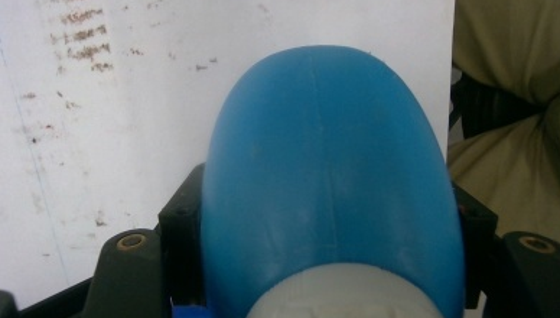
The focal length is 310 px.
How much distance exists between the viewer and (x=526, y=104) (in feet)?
1.201

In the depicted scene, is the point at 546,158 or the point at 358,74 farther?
the point at 546,158

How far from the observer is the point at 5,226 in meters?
0.245

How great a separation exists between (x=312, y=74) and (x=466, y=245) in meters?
0.058

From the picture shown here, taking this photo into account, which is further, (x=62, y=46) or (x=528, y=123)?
(x=528, y=123)

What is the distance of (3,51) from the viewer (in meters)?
0.214

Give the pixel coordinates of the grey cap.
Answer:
(347,299)

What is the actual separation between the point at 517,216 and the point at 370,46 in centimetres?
25.5

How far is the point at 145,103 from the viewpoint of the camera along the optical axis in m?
0.217

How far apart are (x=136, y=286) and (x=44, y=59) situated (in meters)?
0.224

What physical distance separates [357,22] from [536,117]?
0.942 feet

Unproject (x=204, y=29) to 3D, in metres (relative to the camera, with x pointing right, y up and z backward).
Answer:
(-0.050, 0.085, -0.206)

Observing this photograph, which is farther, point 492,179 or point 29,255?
point 492,179

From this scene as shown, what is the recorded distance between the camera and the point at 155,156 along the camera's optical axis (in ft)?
0.741

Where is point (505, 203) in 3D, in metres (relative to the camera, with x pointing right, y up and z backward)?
(0.237, -0.046, -0.325)

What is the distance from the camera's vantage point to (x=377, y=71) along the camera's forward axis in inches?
3.45

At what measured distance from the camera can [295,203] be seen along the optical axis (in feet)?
0.225

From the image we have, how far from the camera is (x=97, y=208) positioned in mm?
237
